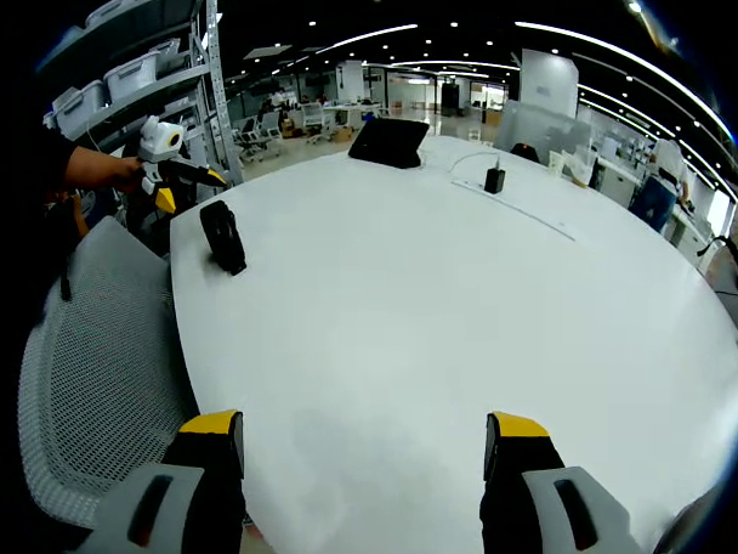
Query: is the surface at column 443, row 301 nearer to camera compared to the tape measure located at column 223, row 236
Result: Yes.
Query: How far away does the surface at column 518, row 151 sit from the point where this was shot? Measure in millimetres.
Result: About 910 millimetres.
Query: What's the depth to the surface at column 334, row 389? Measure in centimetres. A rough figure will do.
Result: About 19 centimetres.
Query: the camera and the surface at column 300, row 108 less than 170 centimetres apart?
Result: No.
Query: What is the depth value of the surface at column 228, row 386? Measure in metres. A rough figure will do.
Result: About 0.19 metres.
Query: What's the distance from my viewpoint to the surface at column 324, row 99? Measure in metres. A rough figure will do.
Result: About 4.54 metres.
